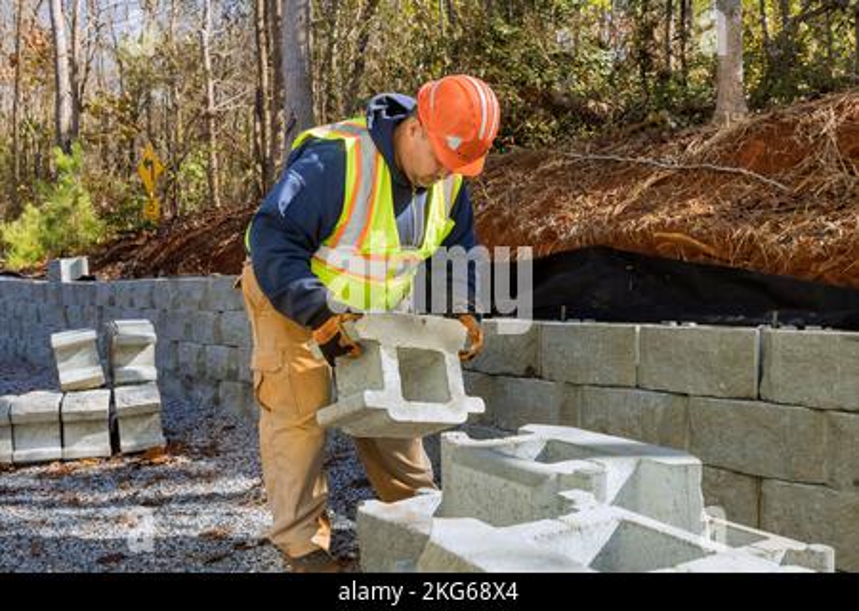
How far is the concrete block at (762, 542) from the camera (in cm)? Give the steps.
Opposite edges: (704, 519), (835, 566)
Actual size ≈ 36.5 cm
Apparent size = √((835 - 704)² + (566 - 519)²) = 139 px
Focal length ≈ 860 px
Distance from the camera = focal length · actual size / apparent size = 860 · 36.5 / 139 = 225.8 cm
